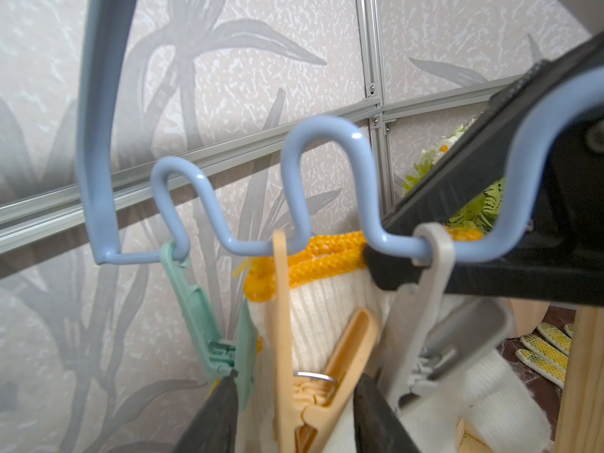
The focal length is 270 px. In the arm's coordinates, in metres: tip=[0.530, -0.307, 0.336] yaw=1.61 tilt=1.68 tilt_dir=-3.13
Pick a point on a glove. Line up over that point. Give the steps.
Glove: pixel (328, 312)
Where the gripper would land: (295, 388)
Gap right in the image ~ 0.016 m
Gap up in the image ~ 0.007 m
Image right, in the arm's axes = (cos(yaw), sin(yaw)) = (cos(1.61), sin(1.61)) = (-0.039, 0.999)
Image up, in the arm's axes = (-sin(yaw), cos(yaw)) = (-0.999, -0.039)
Move = gap right * image right + gap up * image up = 0.016 * (-0.039, 0.999) + 0.007 * (-0.999, -0.039) = (-0.008, 0.016) m
Target = tip + move = (0.530, -0.307) + (-0.008, 0.016) = (0.522, -0.291) m
Distance to move = sqrt((-0.008)**2 + 0.016**2) = 0.018 m
Lined up before moving (within 0.02 m)? 0.018 < 0.02, so yes
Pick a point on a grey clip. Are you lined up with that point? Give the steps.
Grey clip: pixel (430, 295)
Where the gripper would land: (295, 388)
Gap right in the image ~ 0.047 m
Gap up in the image ~ -0.004 m
Image right, in the arm's axes = (cos(yaw), sin(yaw)) = (cos(1.61), sin(1.61)) = (-0.039, 0.999)
Image up, in the arm's axes = (-sin(yaw), cos(yaw)) = (-0.999, -0.039)
Move = gap right * image right + gap up * image up = 0.047 * (-0.039, 0.999) + (-0.004) * (-0.999, -0.039) = (0.002, 0.047) m
Target = tip + move = (0.530, -0.307) + (0.002, 0.047) = (0.532, -0.260) m
Distance to move = sqrt(0.002**2 + 0.047**2) = 0.047 m
Lined up (within 0.02 m)? 0.047 >= 0.02, so no
